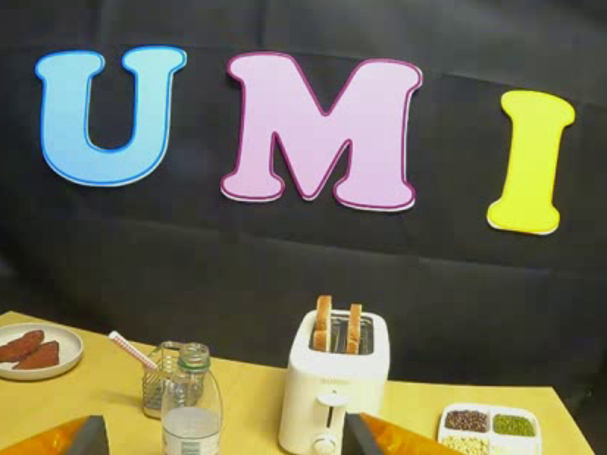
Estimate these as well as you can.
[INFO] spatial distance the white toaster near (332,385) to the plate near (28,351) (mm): 534
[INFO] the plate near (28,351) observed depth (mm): 701
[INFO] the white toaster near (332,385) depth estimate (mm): 518
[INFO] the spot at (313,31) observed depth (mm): 803
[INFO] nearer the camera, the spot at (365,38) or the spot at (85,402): spot at (85,402)
